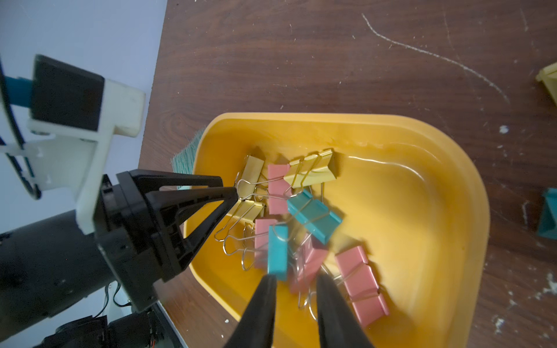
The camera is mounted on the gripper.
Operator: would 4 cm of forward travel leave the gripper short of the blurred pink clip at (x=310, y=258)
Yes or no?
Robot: Yes
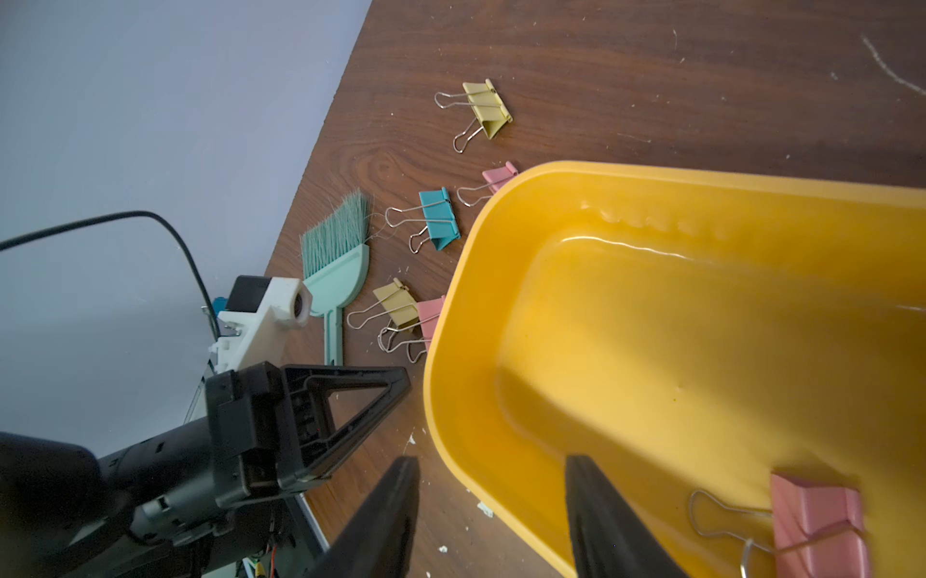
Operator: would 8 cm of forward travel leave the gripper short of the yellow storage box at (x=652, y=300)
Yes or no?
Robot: Yes
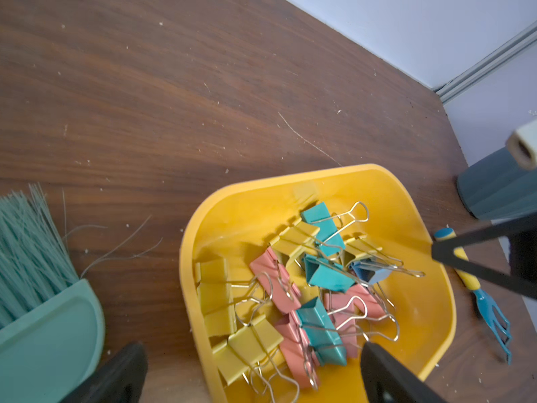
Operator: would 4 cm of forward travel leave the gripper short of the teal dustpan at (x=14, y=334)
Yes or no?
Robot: No
